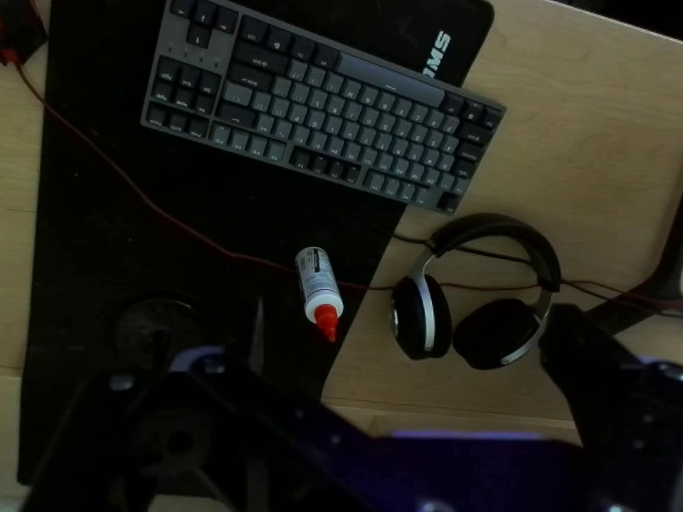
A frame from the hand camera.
Input: Tell me the distance from the viewpoint to the headphones at (492,330).
Output: 28.2in
Input: closer one? the keyboard at (325,107) / point (269,370)
Output: The keyboard at (325,107)
Input: Tell me: point (385,50) or point (494,159), which is nearer the camera?
Output: Point (385,50)
Input: How far does the camera sit from point (536,80)?
Output: 22.6in
Input: Please tell me the depth of point (441,422) as seen from the camera.
Output: 34.0in
Input: From where this photo was taken, how far away is point (366,169)?
Output: 22.6in
